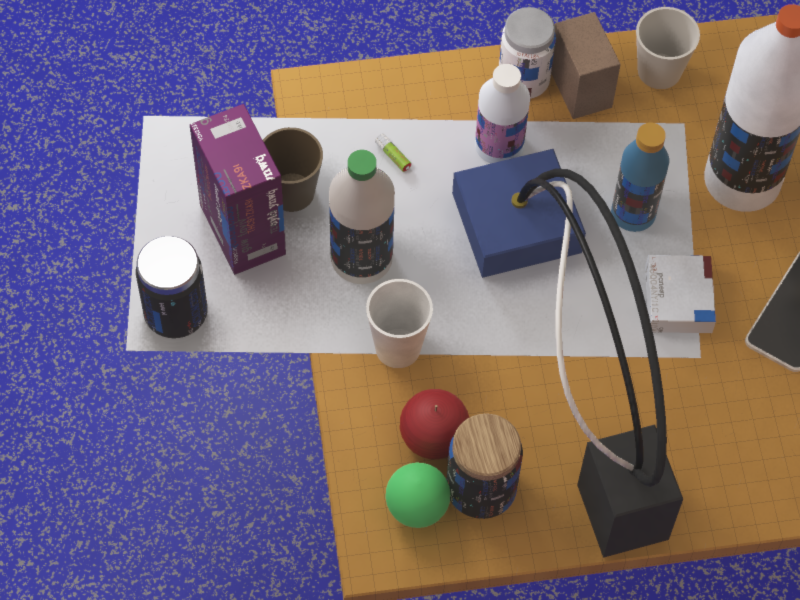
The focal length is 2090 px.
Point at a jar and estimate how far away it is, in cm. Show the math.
Position in the image: (529, 47)
Edge pixels: (522, 82), (533, 8)
Apparent size = sqrt((533 - 522)^2 + (82 - 8)^2) = 75 px
Actual size ≈ 8.5 cm
Depth = focal length * actual size / apparent size = 2090 * 8.5 / 75 = 236.9 cm
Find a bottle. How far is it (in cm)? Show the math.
Position in the image: (361, 220)
Edge pixels: (330, 217), (393, 217)
Apparent size = 393 - 330 = 63 px
Actual size ≈ 6.6 cm
Depth = focal length * actual size / apparent size = 2090 * 6.6 / 63 = 219.0 cm
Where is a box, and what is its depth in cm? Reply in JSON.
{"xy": [239, 188], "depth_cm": 215.4}
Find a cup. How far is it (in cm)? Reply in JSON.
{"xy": [399, 321], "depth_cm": 225.4}
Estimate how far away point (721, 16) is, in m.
3.340
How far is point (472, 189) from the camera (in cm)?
229.8
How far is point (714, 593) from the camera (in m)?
2.881
